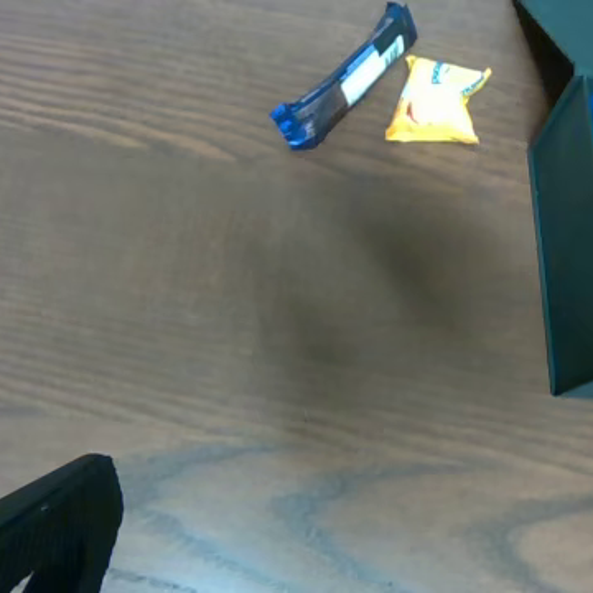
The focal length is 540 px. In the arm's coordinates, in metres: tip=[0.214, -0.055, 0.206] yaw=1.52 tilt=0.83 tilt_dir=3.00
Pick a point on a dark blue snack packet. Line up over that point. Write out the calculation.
Dark blue snack packet: at (303, 117)
Spot straight below the gripper: (317, 496)
Error right in the picture: about -0.020 m
Error up in the picture: about 0.234 m
Picture right, in the arm's axes = (cos(yaw), sin(yaw)) = (cos(1.52), sin(1.52)) = (0.051, 0.999)
Picture up, in the arm's axes = (-sin(yaw), cos(yaw)) = (-0.999, 0.051)
Move = error right * picture right + error up * picture up = -0.020 * (0.051, 0.999) + 0.234 * (-0.999, 0.051) = (-0.235, -0.008) m
New position = tip + move = (0.214, -0.055) + (-0.235, -0.008) = (-0.021, -0.063) m
Length of the move = sqrt((-0.235)^2 + (-0.008)^2) = 0.235 m
Lined up already (within 0.02 m)? 0.235 >= 0.02, so no
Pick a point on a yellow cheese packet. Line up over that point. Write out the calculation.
Yellow cheese packet: at (432, 117)
Spot straight below the gripper: (317, 496)
Error right in the picture: about 0.067 m
Error up in the picture: about 0.243 m
Picture right, in the arm's axes = (cos(yaw), sin(yaw)) = (cos(1.52), sin(1.52)) = (0.051, 0.999)
Picture up, in the arm's axes = (-sin(yaw), cos(yaw)) = (-0.999, 0.051)
Move = error right * picture right + error up * picture up = 0.067 * (0.051, 0.999) + 0.243 * (-0.999, 0.051) = (-0.239, 0.079) m
New position = tip + move = (0.214, -0.055) + (-0.239, 0.079) = (-0.025, 0.024) m
Length of the move = sqrt((-0.239)^2 + 0.079^2) = 0.252 m
Lined up already (within 0.02 m)? 0.252 >= 0.02, so no
